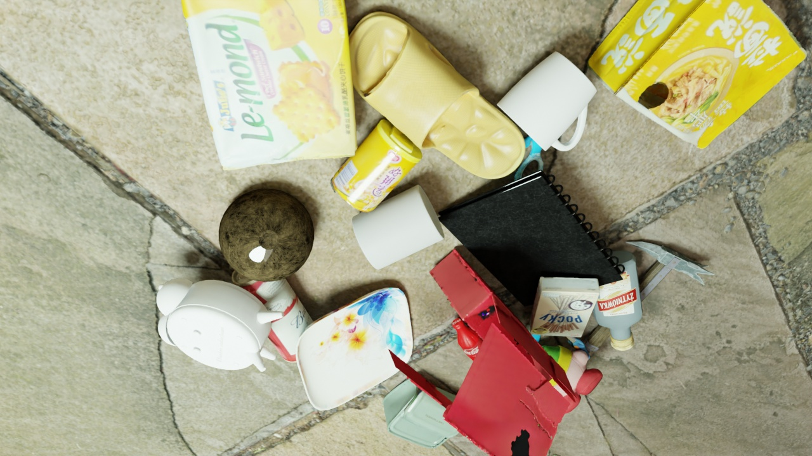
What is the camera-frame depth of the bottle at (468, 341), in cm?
94.0
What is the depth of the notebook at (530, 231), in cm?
81.1
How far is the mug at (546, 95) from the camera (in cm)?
69.1
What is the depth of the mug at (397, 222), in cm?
77.7
